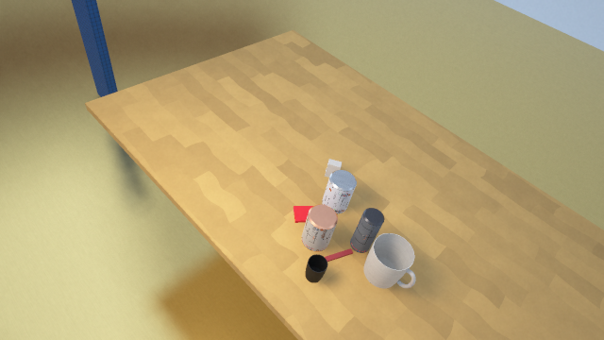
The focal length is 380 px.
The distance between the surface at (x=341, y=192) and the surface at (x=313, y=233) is 14.2 cm.
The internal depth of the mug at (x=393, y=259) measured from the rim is 10.0 cm.
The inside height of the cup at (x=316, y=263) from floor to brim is 5.4 cm.
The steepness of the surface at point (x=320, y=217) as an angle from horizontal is 0 deg.
